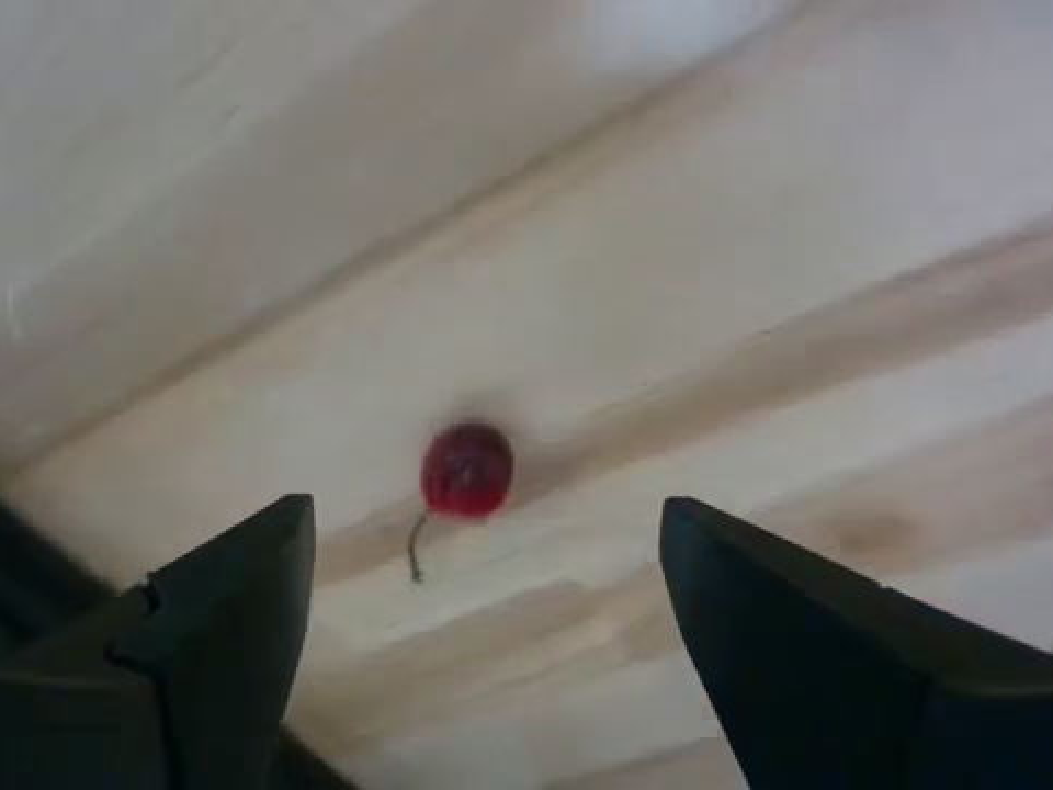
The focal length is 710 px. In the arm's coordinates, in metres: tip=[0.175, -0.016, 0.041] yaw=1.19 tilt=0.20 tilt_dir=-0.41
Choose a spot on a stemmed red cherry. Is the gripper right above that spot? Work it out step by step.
Stemmed red cherry: at (466, 470)
Going straight down, the gripper lands at: (474, 370)
Error right in the image ~ -0.002 m
Error up in the image ~ -0.017 m
Image right, in the arm's axes = (cos(yaw), sin(yaw)) = (cos(1.19), sin(1.19)) = (0.372, 0.928)
Image up, in the arm's axes = (-sin(yaw), cos(yaw)) = (-0.928, 0.372)
Move = error right * image right + error up * image up = -0.002 * (0.372, 0.928) + (-0.017) * (-0.928, 0.372) = (0.015, -0.008) m
New position = tip + move = (0.175, -0.016) + (0.015, -0.008) = (0.190, -0.024) m
Length of the move = sqrt(0.015**2 + (-0.008)**2) = 0.017 m
Lined up (within 0.02 m)? 0.017 < 0.02, so yes
